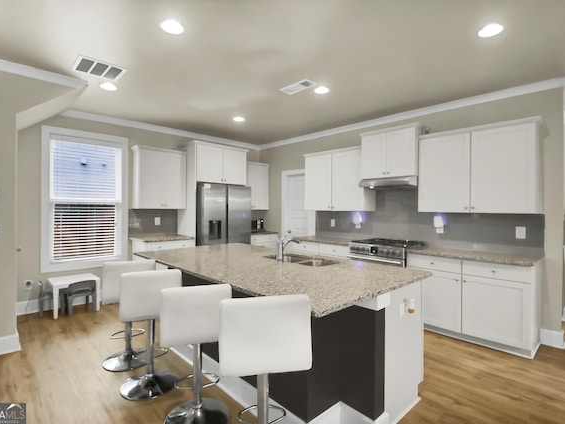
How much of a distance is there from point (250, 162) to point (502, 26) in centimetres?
439

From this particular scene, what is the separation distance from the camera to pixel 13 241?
303 cm

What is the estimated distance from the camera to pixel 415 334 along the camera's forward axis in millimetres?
2164

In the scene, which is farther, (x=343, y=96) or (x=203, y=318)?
(x=343, y=96)

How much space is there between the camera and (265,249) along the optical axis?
138 inches

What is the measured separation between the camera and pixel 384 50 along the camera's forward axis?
103 inches

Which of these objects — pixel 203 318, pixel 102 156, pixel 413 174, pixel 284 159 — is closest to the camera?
pixel 203 318

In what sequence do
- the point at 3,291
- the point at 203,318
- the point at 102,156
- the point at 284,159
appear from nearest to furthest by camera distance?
1. the point at 203,318
2. the point at 3,291
3. the point at 102,156
4. the point at 284,159

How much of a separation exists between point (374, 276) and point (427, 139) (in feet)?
7.68

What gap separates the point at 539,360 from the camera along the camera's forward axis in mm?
2911

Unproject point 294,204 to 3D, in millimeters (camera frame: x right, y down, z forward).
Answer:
(230, -142, 6054)

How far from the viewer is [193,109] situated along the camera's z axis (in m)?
4.22

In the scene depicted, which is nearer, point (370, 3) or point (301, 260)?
point (370, 3)

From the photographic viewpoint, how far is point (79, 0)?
2020 mm

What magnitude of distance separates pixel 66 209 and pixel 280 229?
348 cm

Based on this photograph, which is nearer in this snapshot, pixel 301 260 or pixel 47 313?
pixel 301 260

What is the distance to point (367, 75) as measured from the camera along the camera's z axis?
3.10 meters

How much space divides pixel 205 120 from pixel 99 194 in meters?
1.86

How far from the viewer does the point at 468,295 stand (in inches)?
127

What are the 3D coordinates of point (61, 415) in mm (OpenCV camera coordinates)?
(-1439, 1326, 2087)

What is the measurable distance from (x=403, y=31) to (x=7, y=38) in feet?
9.87

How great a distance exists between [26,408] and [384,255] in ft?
11.3

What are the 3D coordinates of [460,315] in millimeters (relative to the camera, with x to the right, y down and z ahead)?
(1830, 1063, 3281)
